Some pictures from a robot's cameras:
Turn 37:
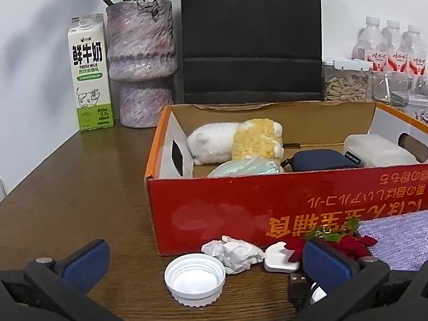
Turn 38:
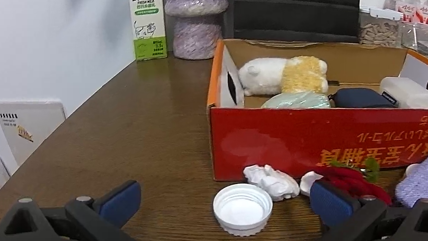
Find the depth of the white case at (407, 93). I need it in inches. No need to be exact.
11 inches
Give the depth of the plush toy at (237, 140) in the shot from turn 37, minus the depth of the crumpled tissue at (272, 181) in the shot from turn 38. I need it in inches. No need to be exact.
6 inches
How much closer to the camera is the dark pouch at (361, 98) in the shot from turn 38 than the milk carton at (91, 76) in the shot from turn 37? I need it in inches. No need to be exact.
10 inches
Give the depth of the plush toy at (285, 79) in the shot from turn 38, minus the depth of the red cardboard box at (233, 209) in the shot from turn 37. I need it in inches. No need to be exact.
4 inches
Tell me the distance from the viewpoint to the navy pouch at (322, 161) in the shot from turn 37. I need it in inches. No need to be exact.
13 inches
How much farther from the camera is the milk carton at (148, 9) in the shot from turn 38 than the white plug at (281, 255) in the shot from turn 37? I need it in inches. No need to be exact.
12 inches
